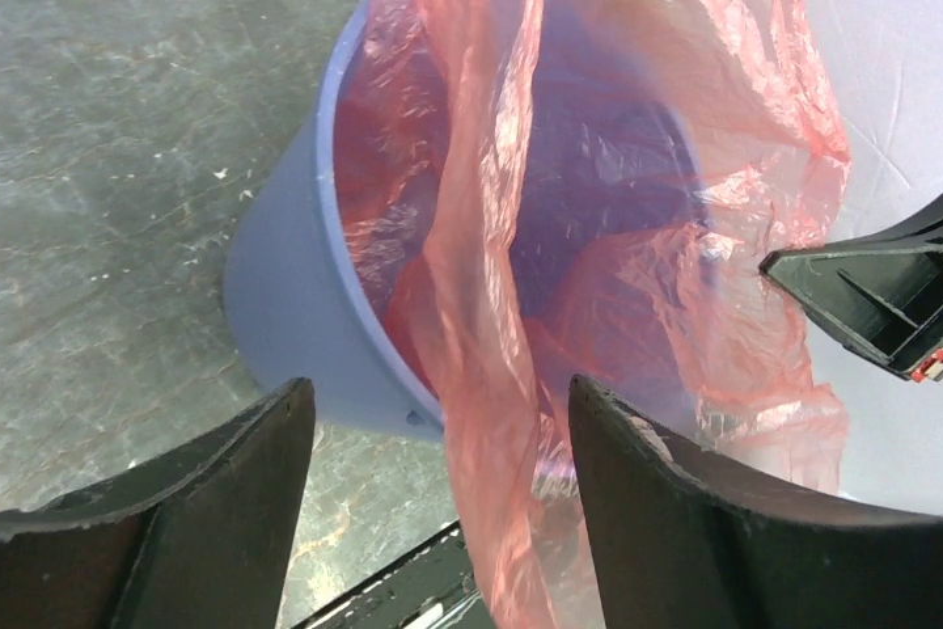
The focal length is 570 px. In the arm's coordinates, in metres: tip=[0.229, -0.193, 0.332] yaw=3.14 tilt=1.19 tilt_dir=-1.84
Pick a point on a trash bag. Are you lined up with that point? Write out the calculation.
Trash bag: pixel (590, 144)
Where the gripper would land if lowered straight down: (203, 427)
Offset right in the image ≈ 0.158 m
Offset up in the image ≈ 0.157 m
Image right, in the arm's axes = (cos(yaw), sin(yaw)) = (cos(3.14), sin(3.14)) = (-1.000, 0.002)
Image up, in the arm's axes = (-sin(yaw), cos(yaw)) = (-0.002, -1.000)
Move = offset right * image right + offset up * image up = 0.158 * (-1.000, 0.002) + 0.157 * (-0.002, -1.000) = (-0.158, -0.157) m
Target = tip + move = (0.229, -0.193) + (-0.158, -0.157) = (0.071, -0.350) m
Distance to move = sqrt((-0.158)^2 + (-0.157)^2) = 0.223 m
Lined up (within 0.02 m)? 0.223 >= 0.02, so no
